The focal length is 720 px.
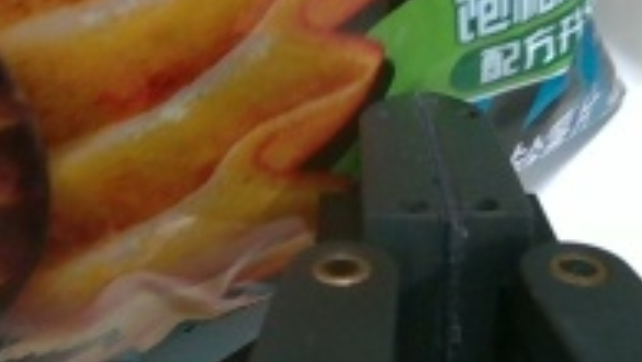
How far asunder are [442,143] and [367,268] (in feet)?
0.090

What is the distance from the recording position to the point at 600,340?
6.2 cm

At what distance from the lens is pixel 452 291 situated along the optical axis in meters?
0.081

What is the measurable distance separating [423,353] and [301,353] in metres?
0.025

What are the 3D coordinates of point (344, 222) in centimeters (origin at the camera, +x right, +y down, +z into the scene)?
(0.3, 0.5, 8.8)

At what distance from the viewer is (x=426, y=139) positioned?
9.5cm

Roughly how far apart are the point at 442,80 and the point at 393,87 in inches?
0.40

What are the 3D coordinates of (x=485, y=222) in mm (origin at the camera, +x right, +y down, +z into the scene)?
(18, 4, 78)

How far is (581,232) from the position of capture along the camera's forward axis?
0.145 m

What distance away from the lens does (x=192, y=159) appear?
117mm

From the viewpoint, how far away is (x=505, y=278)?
79 mm

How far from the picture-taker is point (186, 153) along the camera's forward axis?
11.6 centimetres

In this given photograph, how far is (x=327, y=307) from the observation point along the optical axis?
0.223 ft

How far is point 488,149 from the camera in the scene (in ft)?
0.302

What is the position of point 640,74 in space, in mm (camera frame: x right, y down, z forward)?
(74, -25, 161)
